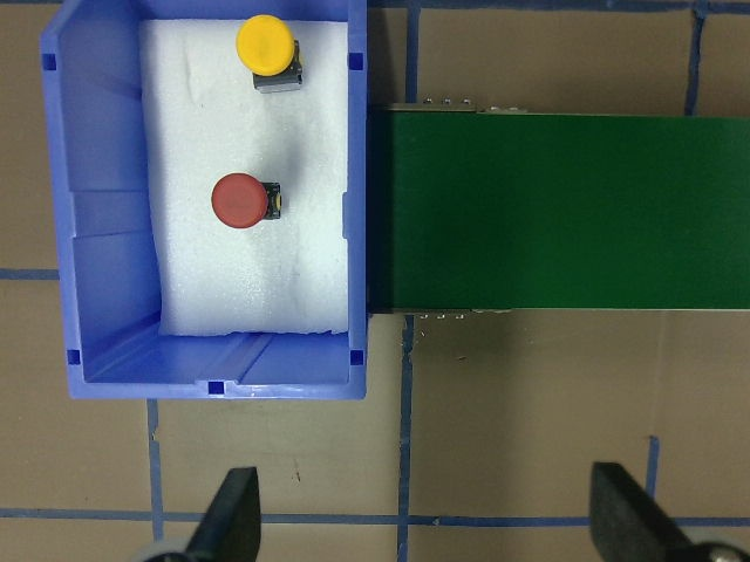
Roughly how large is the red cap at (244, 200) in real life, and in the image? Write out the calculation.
Physical span ≈ 3.8 cm
Edges: (211, 200), (267, 200)
Apparent span = 267 - 211 = 56 px
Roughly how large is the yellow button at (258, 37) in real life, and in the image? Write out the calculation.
Physical span ≈ 3.8 cm
Edges: (244, 23), (286, 65)
Apparent span = √((286 - 244)² + (65 - 23)²) = 59 px
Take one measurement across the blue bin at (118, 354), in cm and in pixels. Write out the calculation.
Physical span ≈ 19.9 cm
Edges: (54, 199), (365, 199)
Apparent span = 365 - 54 = 311 px
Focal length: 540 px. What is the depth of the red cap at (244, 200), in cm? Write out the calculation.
Distance = focal length × physical span / apparent span = 540 × 3.8 / 56 = 36.6 cm
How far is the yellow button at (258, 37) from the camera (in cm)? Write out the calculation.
Distance = focal length × physical span / apparent span = 540 × 3.8 / 59 = 34.8 cm
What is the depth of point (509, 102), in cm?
47.4
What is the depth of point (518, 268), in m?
0.421
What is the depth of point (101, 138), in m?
0.387
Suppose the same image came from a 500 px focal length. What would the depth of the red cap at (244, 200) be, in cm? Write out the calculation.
Distance = focal length × physical span / apparent span = 500 × 3.8 / 56 = 33.9 cm
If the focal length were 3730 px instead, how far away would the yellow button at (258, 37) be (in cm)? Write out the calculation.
Distance = focal length × physical span / apparent span = 3730 × 3.8 / 59 = 240.2 cm
